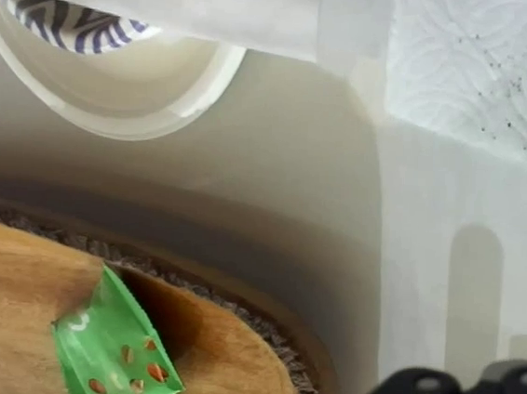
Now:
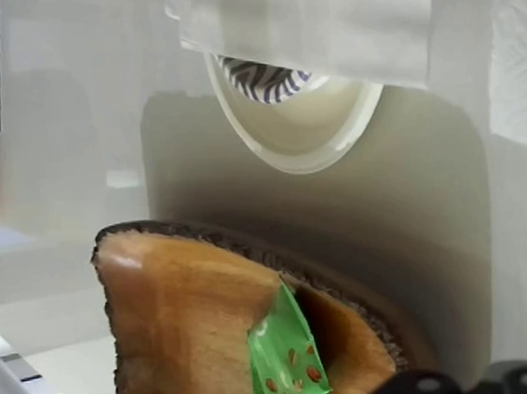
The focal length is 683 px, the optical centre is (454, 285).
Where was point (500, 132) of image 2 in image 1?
[396, 114]
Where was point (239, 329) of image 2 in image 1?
[36, 319]
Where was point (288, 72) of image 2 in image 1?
[114, 20]
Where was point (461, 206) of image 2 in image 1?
[344, 189]
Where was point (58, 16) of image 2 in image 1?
out of view
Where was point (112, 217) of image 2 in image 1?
out of view
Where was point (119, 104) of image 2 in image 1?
out of view
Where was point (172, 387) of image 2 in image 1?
out of view
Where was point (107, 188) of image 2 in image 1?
out of view
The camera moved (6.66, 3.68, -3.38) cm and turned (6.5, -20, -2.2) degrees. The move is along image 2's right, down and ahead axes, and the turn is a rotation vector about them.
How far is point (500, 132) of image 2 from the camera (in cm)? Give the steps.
Same point in image 1: (396, 114)
Lens distortion: small
Without the rotation = (396, 114) rotated by (-6.5, 20, 2.2) degrees = (643, 193)
Shift in x = 643 - 500 = 143 px
Pixels from centre = 643 - 454 = 189 px
Depth = (focal length × move right - pixels from centre × move ahead) / shift = (683 × 6.66 - 189 × (-3.38)) / 143 = (4548.78 - (-638.82)) / 143 = 5187.6 / 143 = 36.3 cm
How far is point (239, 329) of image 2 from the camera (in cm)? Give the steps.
Same point in image 1: (36, 319)
Lens distortion: small
Without the rotation = (36, 319) rotated by (-6.5, 20, 2.2) degrees = (311, 379)
Shift in x = 311 - 239 = 72 px
Pixels from centre = 311 - 454 = -143 px
Depth = (focal length × move right - pixels from centre × move ahead) / shift = (683 × 6.66 - (-143) × (-3.38)) / 72 = (4548.78 - 483.34) / 72 = 4065.44 / 72 = 56.5 cm
